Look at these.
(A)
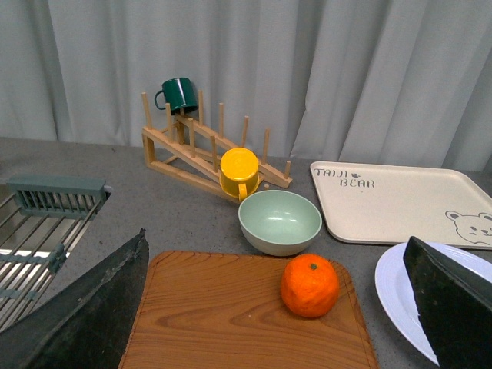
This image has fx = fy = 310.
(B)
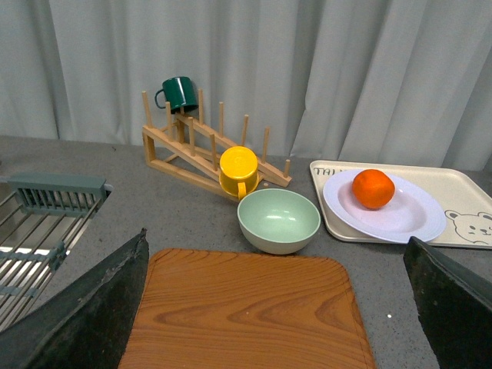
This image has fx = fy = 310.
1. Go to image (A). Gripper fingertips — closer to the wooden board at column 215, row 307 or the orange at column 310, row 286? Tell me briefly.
The orange is nearer.
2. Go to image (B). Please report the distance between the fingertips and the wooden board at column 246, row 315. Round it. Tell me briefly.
It measures 33 cm.
